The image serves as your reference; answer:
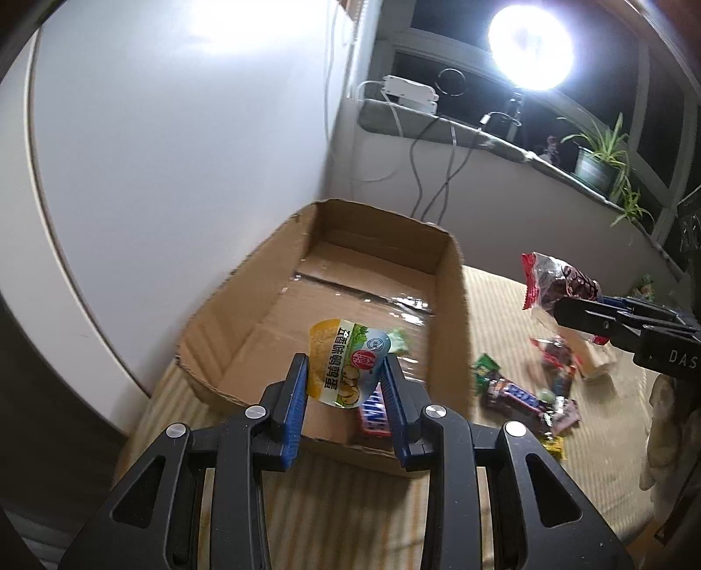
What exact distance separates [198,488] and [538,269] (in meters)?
0.20

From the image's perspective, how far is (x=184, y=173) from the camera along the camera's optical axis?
160mm

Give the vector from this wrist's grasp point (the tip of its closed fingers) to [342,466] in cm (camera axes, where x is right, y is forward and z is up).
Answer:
(-0.2, 1.9, -8.0)

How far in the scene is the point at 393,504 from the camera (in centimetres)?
13.2

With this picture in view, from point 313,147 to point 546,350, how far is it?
1.596 feet

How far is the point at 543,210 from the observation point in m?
0.55

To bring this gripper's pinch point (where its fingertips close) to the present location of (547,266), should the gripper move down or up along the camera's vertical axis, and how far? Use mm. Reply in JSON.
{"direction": "up", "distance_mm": 51}

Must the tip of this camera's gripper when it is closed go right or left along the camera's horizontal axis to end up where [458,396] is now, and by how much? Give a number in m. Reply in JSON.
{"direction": "right", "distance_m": 0.071}

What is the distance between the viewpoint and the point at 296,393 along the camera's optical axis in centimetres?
8.9

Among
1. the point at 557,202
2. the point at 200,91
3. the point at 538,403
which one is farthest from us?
the point at 557,202

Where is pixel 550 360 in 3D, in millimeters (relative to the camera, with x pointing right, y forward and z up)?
(223, 226, -76)

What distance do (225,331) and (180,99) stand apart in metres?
0.17

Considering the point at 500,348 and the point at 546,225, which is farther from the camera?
the point at 546,225

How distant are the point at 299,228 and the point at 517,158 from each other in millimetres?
570

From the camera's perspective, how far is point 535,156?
1.593ft

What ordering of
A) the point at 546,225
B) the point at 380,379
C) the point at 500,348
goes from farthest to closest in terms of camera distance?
the point at 546,225 > the point at 500,348 > the point at 380,379

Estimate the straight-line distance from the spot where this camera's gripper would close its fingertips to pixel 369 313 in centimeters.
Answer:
13.0

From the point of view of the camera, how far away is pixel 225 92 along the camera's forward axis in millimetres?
163

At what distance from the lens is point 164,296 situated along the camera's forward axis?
175mm

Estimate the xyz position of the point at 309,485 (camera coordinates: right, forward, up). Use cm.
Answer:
(-2.3, 13.7, -12.2)

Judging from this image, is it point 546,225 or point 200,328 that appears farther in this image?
point 546,225

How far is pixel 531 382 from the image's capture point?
0.731ft

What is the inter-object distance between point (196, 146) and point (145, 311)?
0.13m

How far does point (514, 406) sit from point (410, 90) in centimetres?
67.8

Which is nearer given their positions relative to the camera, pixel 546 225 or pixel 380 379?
pixel 380 379

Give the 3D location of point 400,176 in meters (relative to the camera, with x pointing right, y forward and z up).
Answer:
(0.132, 0.603, 0.276)

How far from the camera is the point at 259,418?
7.3cm
